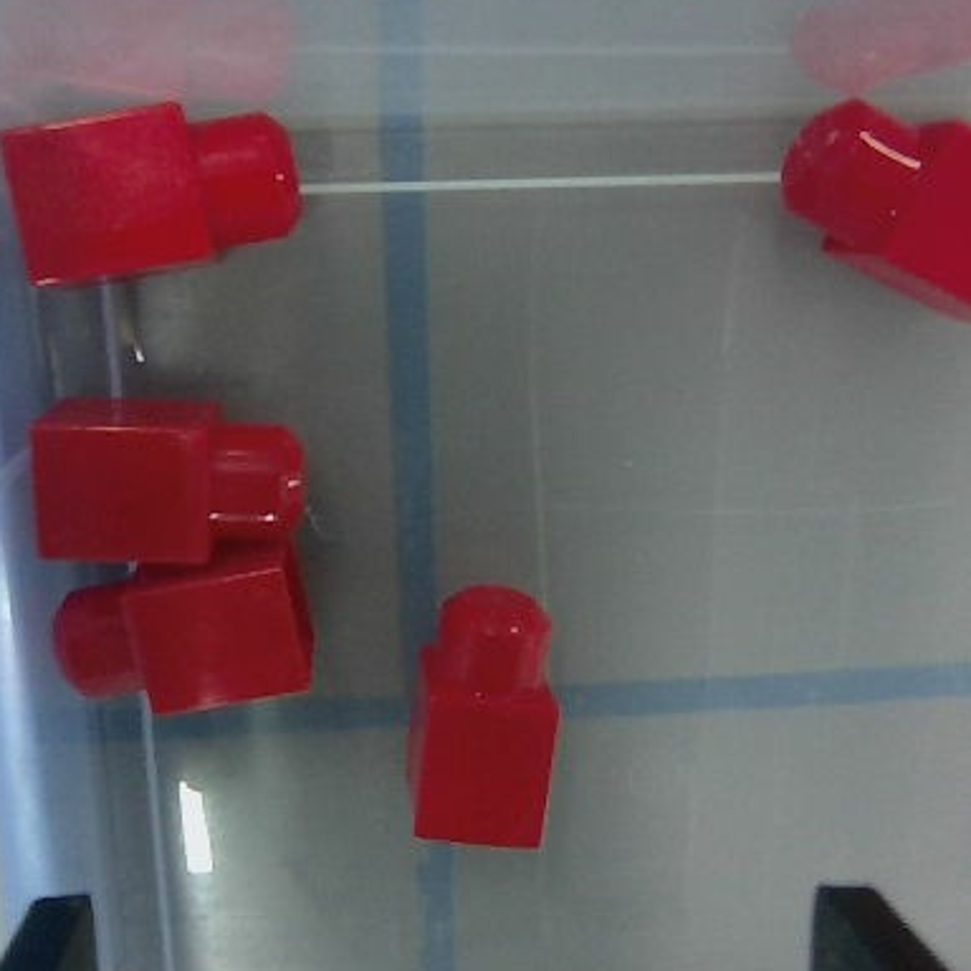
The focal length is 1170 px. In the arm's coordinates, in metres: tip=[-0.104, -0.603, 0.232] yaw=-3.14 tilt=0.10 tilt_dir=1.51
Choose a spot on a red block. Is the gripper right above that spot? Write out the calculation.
Red block: pixel (481, 754)
Going straight down, the gripper lands at: (403, 525)
Error right in the picture ≈ 0.022 m
Error up in the picture ≈ -0.063 m
Picture right, in the arm's axes = (cos(yaw), sin(yaw)) = (cos(-3.14), sin(-3.14)) = (-1.000, -0.002)
Picture up, in the arm's axes = (-sin(yaw), cos(yaw)) = (0.002, -1.000)
Move = error right × picture right + error up × picture up = 0.022 × (-1.000, -0.002) + (-0.063) × (0.002, -1.000) = (-0.022, 0.063) m
Goal = tip + move = (-0.104, -0.603) + (-0.022, 0.063) = (-0.126, -0.540) m
Length of the move = √((-0.022)² + 0.063²) = 0.067 m
Lined up (within 0.02 m)? 0.067 ≥ 0.02, so no
